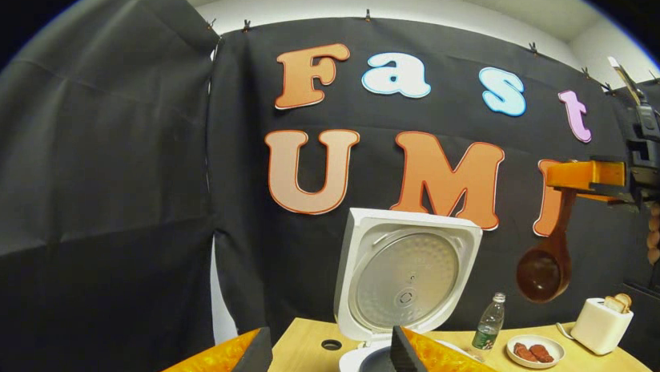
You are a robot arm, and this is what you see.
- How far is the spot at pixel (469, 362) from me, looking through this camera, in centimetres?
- 7.4cm from the camera.
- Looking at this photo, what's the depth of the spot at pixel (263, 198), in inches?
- It's 36.0in away.
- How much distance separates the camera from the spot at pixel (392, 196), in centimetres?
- Depth: 77.7cm.
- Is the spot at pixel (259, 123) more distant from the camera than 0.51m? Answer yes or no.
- Yes
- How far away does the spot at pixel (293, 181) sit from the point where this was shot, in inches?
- I'd say 33.8in.
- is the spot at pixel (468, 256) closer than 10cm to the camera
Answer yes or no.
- No
